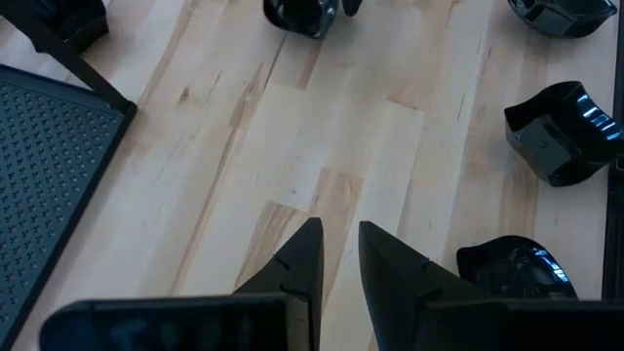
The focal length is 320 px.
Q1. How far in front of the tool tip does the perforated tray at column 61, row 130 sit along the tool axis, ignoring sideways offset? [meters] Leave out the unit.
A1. 0.238

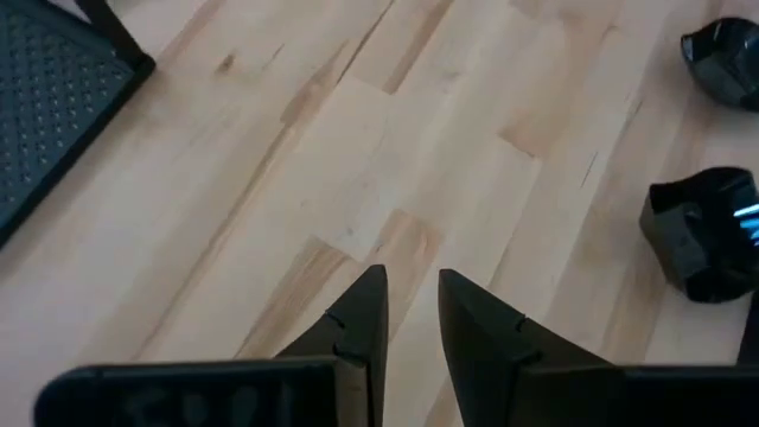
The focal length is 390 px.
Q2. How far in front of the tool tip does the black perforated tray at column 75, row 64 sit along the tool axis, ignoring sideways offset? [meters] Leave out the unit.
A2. 0.210

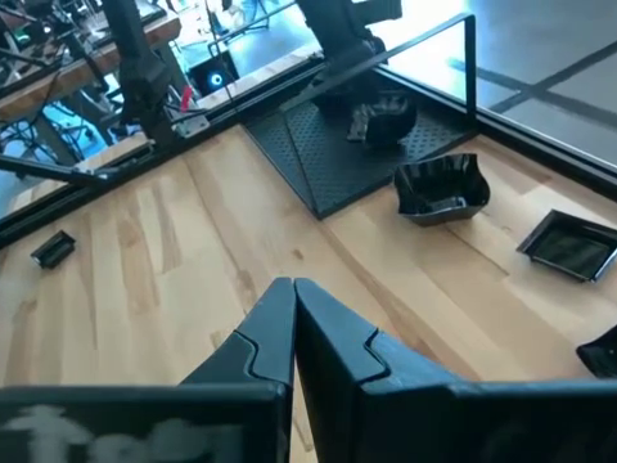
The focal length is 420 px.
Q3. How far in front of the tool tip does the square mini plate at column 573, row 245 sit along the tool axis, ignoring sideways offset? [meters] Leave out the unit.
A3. 0.242

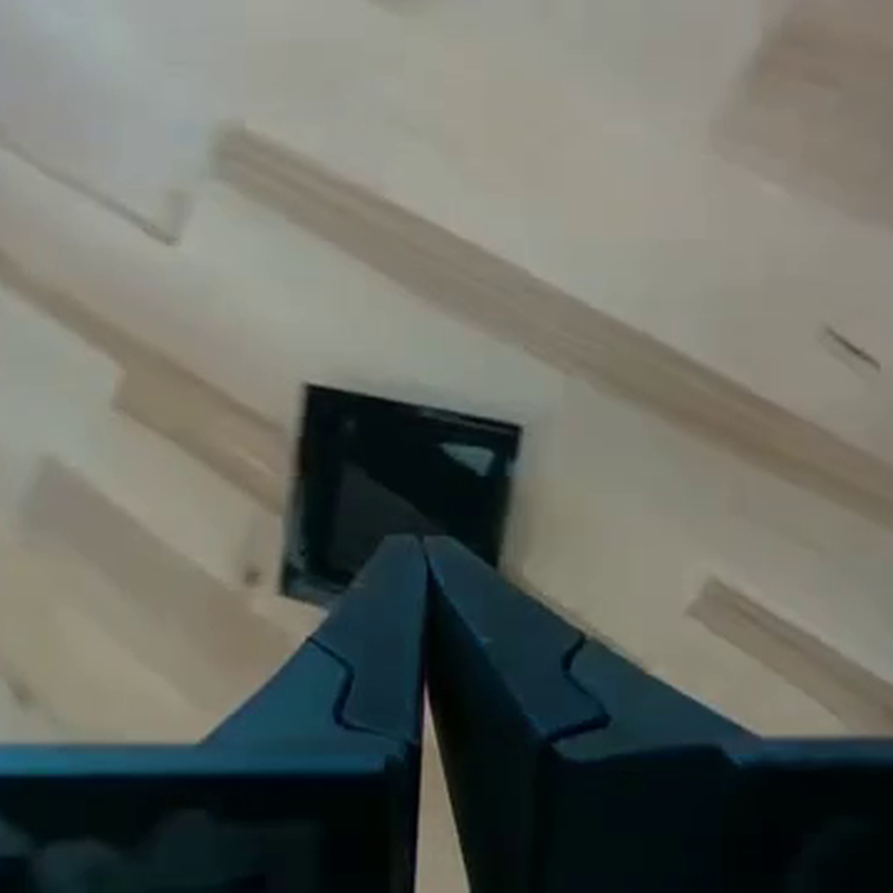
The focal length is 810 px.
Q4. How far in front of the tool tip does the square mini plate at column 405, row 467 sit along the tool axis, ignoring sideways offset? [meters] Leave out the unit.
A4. 0.114

